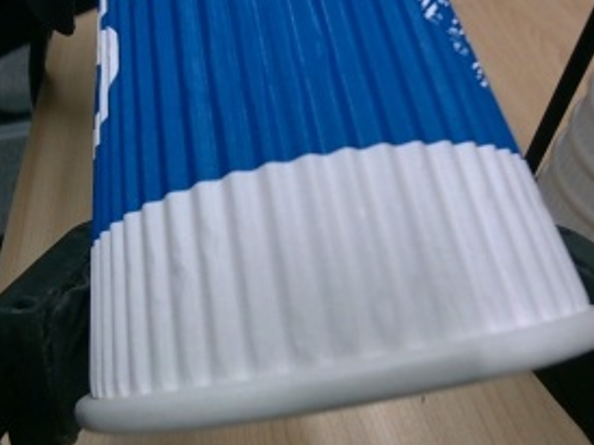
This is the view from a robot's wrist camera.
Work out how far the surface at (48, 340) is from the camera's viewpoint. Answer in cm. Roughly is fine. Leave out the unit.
6
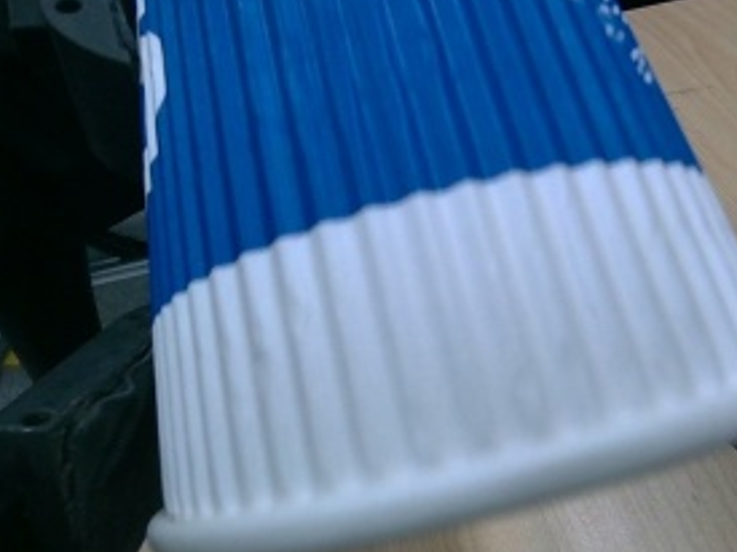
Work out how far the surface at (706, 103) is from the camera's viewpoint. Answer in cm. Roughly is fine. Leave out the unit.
34
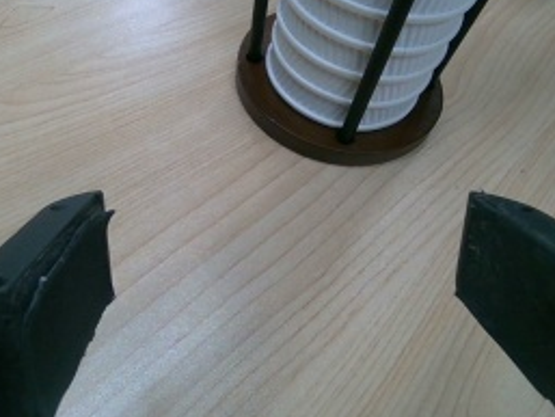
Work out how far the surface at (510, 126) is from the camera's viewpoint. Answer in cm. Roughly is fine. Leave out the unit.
26
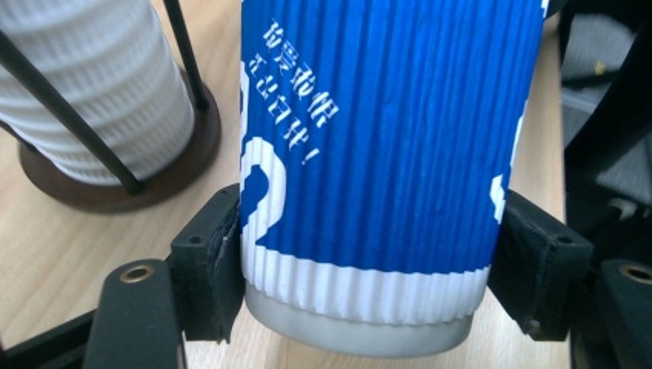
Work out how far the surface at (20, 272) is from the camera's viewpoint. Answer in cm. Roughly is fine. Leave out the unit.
16
